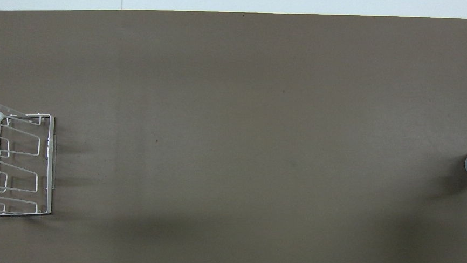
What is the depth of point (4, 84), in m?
0.878
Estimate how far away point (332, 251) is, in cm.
83.9
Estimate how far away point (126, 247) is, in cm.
83.8
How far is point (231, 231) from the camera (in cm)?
84.6
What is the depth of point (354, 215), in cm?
84.8
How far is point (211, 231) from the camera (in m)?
0.842
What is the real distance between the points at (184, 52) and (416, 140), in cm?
59.0
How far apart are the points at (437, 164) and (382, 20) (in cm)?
37.0
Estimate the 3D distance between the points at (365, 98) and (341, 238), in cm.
33.7
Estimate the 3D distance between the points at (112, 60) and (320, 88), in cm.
49.8
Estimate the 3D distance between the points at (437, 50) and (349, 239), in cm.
49.9
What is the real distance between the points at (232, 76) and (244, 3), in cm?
18.4
